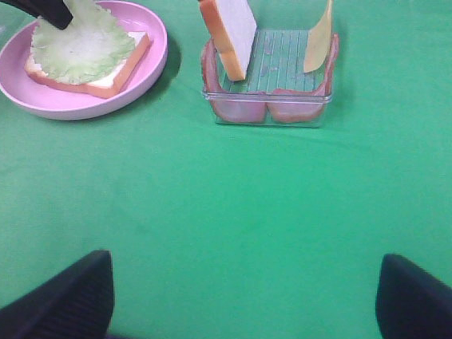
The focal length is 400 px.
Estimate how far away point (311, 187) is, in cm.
38.6
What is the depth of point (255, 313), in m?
0.32
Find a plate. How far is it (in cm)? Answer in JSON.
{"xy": [44, 101], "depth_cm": 47.4}
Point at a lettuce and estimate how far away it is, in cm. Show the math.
Pixel: (81, 53)
Opposite edges: (45, 71), (110, 14)
Size in pixels = sqrt((110 - 45)^2 + (71 - 14)^2) = 86 px
Actual size: about 10.2 cm
Depth = focal length * actual size / size in pixels = 400 * 10.2 / 86 = 47.4 cm
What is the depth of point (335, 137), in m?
0.42
